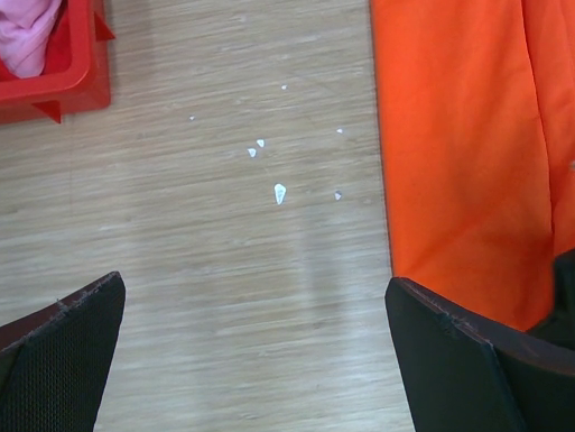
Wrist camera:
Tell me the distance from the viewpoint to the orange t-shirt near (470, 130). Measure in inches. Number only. 14.0
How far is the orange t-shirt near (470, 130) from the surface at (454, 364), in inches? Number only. 11.6
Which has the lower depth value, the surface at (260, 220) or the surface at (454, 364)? surface at (454, 364)
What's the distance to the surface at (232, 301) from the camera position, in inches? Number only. 13.7
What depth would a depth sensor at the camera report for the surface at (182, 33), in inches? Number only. 15.0
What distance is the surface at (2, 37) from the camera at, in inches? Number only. 13.5
